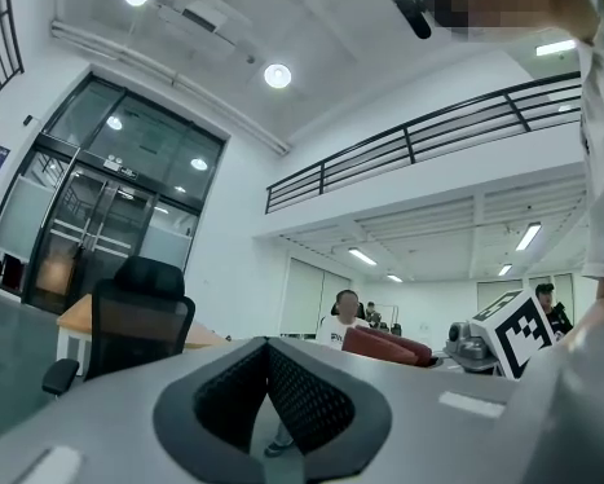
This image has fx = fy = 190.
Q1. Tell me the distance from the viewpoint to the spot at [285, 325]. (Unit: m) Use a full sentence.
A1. The estimated depth of the spot at [285, 325] from the camera is 4.546m.

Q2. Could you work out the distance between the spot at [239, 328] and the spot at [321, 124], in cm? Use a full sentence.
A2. The spot at [239, 328] and the spot at [321, 124] are 459.8cm apart.

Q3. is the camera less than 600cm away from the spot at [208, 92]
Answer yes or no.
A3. yes

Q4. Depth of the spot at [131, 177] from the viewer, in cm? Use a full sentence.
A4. In camera coordinates, the spot at [131, 177] has a depth of 244.2cm.

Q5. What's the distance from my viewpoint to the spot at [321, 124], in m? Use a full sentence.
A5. From the lens, the spot at [321, 124] is about 3.968m away.

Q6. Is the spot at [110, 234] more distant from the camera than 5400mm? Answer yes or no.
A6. no

